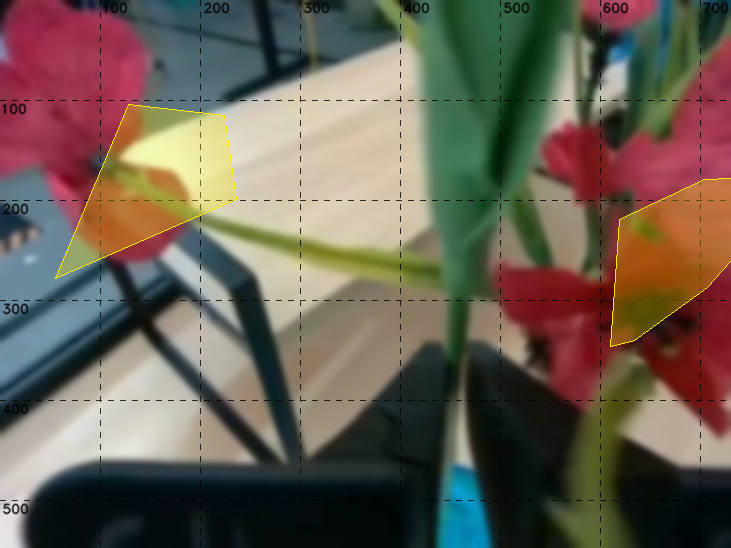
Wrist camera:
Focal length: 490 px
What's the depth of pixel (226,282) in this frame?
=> 0.17 m
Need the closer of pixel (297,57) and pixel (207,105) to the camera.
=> Pixel (207,105)
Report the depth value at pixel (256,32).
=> 3.65 m
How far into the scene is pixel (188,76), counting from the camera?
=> 3.15 m
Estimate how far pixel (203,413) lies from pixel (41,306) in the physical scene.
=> 1.73 m
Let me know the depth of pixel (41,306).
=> 1.75 m
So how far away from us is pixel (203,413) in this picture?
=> 0.34 m
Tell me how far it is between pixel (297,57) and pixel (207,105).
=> 0.77 m
